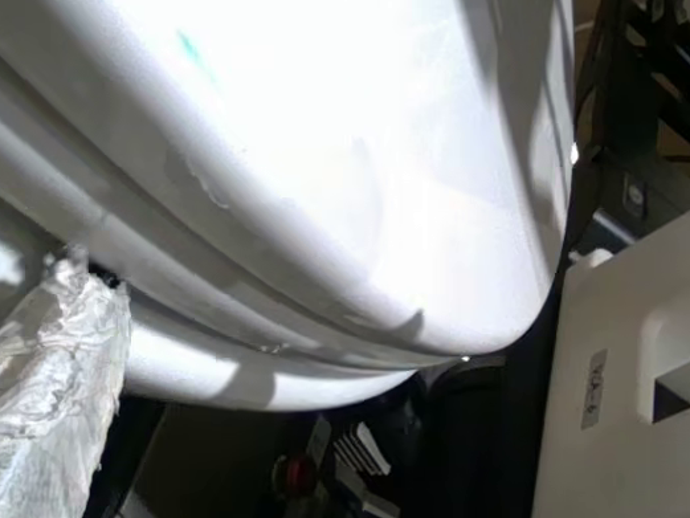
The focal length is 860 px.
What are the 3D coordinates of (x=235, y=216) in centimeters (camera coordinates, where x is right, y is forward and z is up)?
(-1.5, 11.6, 0.6)

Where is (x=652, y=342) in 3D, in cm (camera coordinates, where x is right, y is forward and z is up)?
(13.1, 35.8, -3.6)

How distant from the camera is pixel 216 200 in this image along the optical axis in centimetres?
11.2

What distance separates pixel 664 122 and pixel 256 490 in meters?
0.359

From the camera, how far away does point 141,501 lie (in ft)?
1.217

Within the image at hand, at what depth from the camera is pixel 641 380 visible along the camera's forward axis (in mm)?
345

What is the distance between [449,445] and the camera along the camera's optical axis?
0.473 m

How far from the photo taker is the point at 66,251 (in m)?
0.110

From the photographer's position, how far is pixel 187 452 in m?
0.405

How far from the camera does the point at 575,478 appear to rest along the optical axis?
0.339 m

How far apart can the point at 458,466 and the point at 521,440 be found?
6.4 centimetres

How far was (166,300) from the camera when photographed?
0.427ft

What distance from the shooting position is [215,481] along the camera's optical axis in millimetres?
429

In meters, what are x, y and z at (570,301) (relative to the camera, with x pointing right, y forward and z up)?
(0.113, 0.426, -0.022)
